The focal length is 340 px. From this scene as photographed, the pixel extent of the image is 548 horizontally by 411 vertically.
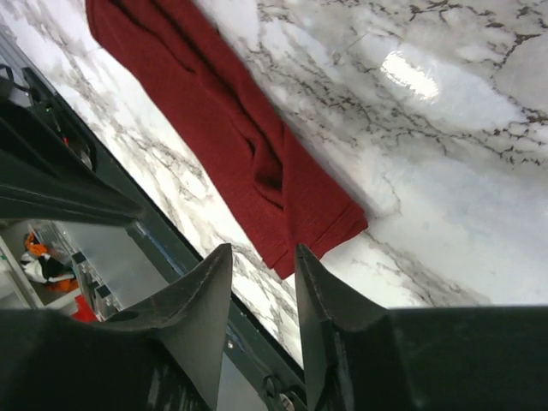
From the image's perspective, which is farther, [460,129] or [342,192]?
[342,192]

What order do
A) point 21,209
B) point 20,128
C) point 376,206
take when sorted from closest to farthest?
1. point 21,209
2. point 20,128
3. point 376,206

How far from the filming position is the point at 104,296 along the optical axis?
0.839m

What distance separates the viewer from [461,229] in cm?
16.7

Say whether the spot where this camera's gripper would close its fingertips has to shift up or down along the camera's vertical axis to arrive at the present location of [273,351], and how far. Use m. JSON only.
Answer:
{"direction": "down", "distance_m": 0.141}

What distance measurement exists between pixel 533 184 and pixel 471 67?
5.5 cm

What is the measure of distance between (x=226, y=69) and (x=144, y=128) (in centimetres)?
17.2

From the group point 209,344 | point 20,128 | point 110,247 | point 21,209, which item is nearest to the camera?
point 209,344

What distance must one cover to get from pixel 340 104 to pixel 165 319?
149mm

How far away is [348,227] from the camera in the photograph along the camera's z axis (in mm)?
193

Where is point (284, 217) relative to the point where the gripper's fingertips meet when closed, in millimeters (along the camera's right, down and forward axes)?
(11, -14, 59)

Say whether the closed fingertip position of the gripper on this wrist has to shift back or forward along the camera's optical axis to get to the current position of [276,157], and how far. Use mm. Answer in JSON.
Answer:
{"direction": "forward", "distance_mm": 59}

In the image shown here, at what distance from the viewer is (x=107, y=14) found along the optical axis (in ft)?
0.766

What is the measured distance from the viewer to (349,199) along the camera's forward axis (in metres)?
0.191

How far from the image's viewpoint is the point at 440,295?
19.3cm

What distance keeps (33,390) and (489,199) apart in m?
0.171

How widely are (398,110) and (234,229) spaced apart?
19.4 centimetres

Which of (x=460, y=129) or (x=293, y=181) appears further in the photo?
(x=293, y=181)

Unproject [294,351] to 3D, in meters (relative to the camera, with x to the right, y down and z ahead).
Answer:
(0.019, 0.146, 0.338)

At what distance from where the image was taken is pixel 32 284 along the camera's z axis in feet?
6.411

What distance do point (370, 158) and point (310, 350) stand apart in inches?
4.87

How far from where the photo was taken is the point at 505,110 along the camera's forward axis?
0.438ft

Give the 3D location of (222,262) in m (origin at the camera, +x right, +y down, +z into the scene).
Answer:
(-0.020, 0.020, 0.121)

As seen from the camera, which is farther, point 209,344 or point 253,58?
point 253,58

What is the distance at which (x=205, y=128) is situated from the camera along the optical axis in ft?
0.796

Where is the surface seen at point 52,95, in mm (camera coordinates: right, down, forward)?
(-338, -169, 502)

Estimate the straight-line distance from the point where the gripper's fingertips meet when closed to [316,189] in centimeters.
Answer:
6.2
